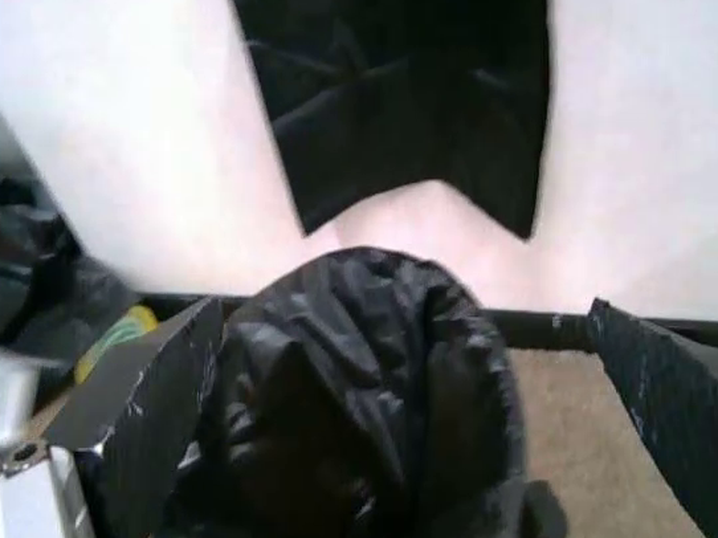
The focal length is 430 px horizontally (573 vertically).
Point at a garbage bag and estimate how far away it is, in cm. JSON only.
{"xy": [398, 84], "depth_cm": 44.2}
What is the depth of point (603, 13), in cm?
37.7
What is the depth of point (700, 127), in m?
0.408
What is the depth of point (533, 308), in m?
0.586
